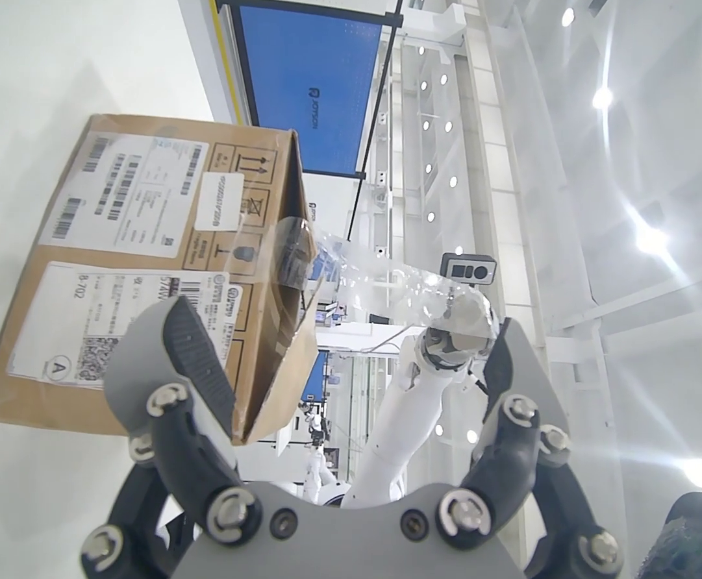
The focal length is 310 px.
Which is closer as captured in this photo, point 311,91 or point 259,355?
point 259,355

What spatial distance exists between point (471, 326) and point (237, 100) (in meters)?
2.83

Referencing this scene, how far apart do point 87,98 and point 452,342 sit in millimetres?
410

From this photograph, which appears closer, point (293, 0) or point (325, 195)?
point (293, 0)

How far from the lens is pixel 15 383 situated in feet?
0.56

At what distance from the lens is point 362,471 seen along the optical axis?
17.17 inches

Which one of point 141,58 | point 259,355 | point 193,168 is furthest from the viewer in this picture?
point 141,58

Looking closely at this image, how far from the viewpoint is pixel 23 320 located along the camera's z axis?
18.3 cm

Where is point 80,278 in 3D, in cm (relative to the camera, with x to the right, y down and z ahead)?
(-17.7, -0.8, 19.7)

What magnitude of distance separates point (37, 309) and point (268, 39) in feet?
8.53

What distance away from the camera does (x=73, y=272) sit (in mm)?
198

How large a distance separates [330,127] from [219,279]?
9.593 ft

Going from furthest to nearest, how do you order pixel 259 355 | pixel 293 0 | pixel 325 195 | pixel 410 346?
pixel 325 195 > pixel 293 0 > pixel 410 346 > pixel 259 355

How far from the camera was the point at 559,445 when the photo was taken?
7.2 cm

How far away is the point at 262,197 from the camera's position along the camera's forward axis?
23.2 centimetres

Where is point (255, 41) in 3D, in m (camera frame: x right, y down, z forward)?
(-0.658, -1.699, 2.130)

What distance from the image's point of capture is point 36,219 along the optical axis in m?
0.20

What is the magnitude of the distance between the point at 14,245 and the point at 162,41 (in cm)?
28.3

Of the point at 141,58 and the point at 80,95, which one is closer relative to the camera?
the point at 80,95

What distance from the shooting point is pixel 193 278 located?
20.4 cm

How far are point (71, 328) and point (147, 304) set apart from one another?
0.05 metres

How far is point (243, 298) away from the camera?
0.20 meters

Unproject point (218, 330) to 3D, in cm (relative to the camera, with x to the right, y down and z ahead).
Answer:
(-8.4, 2.6, 19.4)
